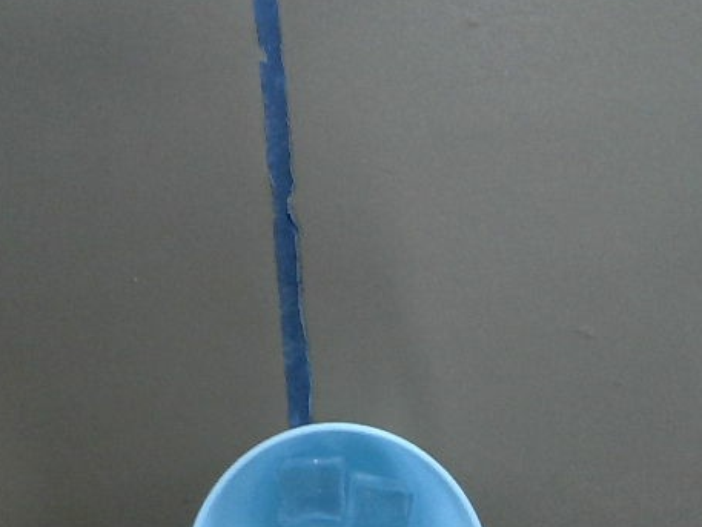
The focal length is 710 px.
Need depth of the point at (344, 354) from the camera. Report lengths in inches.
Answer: I'd estimate 10.4in.
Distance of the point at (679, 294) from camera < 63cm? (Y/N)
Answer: Y
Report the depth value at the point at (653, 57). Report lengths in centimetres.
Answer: About 27.7cm from the camera.
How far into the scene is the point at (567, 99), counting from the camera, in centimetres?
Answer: Roughly 27.5cm.
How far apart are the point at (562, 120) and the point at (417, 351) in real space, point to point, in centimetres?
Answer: Around 10.3cm, point to point.
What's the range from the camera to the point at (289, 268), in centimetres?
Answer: Close to 26.8cm.
